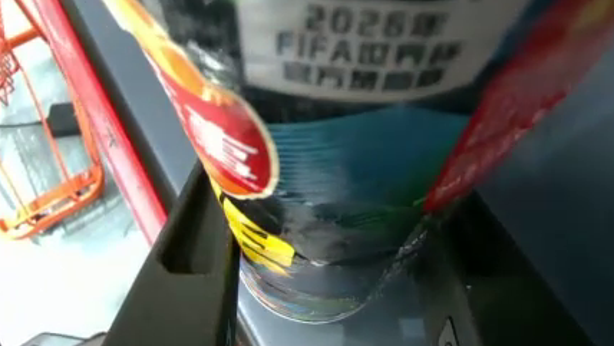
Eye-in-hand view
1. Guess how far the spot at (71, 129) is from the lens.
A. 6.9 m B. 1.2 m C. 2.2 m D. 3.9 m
B
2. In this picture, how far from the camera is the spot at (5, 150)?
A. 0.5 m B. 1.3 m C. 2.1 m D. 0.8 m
B
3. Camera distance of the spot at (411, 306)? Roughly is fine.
0.2 m
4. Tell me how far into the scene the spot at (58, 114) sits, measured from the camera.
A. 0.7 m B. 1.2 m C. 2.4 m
B
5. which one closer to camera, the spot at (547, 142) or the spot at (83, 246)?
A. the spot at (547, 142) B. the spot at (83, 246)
A
